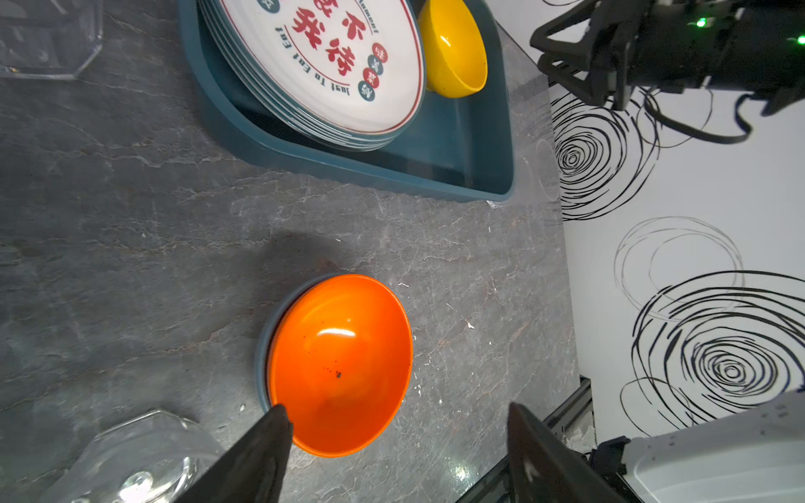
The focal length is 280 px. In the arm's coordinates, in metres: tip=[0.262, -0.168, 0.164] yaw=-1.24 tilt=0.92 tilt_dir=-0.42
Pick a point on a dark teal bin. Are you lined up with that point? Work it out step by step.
Dark teal bin: at (451, 159)
Where the gripper would land if lowered straight down: (280, 367)
Gap right in the image ≈ 0.233 m
Gap up in the image ≈ 0.219 m
Image right, in the arm's axes = (cos(yaw), sin(yaw)) = (cos(-1.24), sin(-1.24)) = (0.325, -0.946)
Image up, in the arm's axes = (-sin(yaw), cos(yaw)) = (0.946, 0.325)
Move = gap right · image right + gap up · image up = 0.233 · (0.325, -0.946) + 0.219 · (0.946, 0.325) = (0.283, -0.149) m
New position = tip + move = (0.262, -0.168) + (0.283, -0.149) = (0.545, -0.317) m
Distance to move = √(0.283² + (-0.149)²) = 0.320 m
Lined up (within 0.02 m)? 0.320 ≥ 0.02, so no
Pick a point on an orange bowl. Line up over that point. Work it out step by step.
Orange bowl: at (339, 362)
Where the gripper would land if lowered straight down: (280, 367)
Gap right in the image ≈ 0.067 m
Gap up in the image ≈ -0.011 m
Image right, in the arm's axes = (cos(yaw), sin(yaw)) = (cos(-1.24), sin(-1.24)) = (0.325, -0.946)
Image up, in the arm's axes = (-sin(yaw), cos(yaw)) = (0.946, 0.325)
Move = gap right · image right + gap up · image up = 0.067 · (0.325, -0.946) + (-0.011) · (0.946, 0.325) = (0.011, -0.067) m
New position = tip + move = (0.262, -0.168) + (0.011, -0.067) = (0.273, -0.235) m
Distance to move = √(0.011² + (-0.067)²) = 0.068 m
Lined up already (within 0.02 m)? 0.068 ≥ 0.02, so no
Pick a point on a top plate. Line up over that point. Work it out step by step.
Top plate: at (339, 51)
Where the gripper would land if lowered straight down: (280, 367)
Gap right in the image ≈ 0.044 m
Gap up in the image ≈ 0.245 m
Image right, in the arm's axes = (cos(yaw), sin(yaw)) = (cos(-1.24), sin(-1.24)) = (0.325, -0.946)
Image up, in the arm's axes = (-sin(yaw), cos(yaw)) = (0.946, 0.325)
Move = gap right · image right + gap up · image up = 0.044 · (0.325, -0.946) + 0.245 · (0.946, 0.325) = (0.246, 0.038) m
New position = tip + move = (0.262, -0.168) + (0.246, 0.038) = (0.508, -0.130) m
Distance to move = √(0.246² + 0.038²) = 0.249 m
Lined up already (within 0.02 m)? 0.249 ≥ 0.02, so no
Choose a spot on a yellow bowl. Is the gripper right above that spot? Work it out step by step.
Yellow bowl: at (454, 47)
Where the gripper would land if lowered straight down: (280, 367)
Gap right in the image ≈ 0.200 m
Gap up in the image ≈ 0.340 m
Image right, in the arm's axes = (cos(yaw), sin(yaw)) = (cos(-1.24), sin(-1.24)) = (0.325, -0.946)
Image up, in the arm's axes = (-sin(yaw), cos(yaw)) = (0.946, 0.325)
Move = gap right · image right + gap up · image up = 0.200 · (0.325, -0.946) + 0.340 · (0.946, 0.325) = (0.387, -0.079) m
New position = tip + move = (0.262, -0.168) + (0.387, -0.079) = (0.649, -0.247) m
Distance to move = √(0.387² + (-0.079)²) = 0.395 m
Lined up (within 0.02 m)? 0.395 ≥ 0.02, so no
